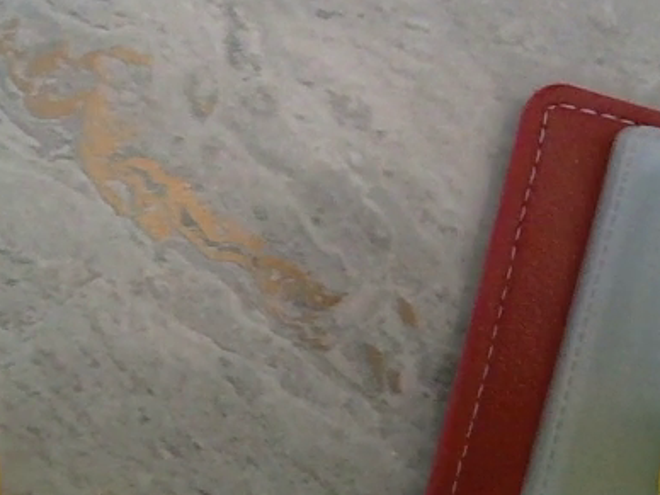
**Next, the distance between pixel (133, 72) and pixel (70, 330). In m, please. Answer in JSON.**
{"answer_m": 0.043}

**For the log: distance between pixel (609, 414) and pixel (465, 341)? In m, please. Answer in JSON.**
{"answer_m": 0.024}

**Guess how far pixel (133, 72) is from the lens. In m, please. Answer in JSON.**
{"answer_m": 0.106}

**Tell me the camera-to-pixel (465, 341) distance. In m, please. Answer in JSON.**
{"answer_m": 0.105}

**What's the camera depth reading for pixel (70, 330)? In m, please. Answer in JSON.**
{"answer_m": 0.107}

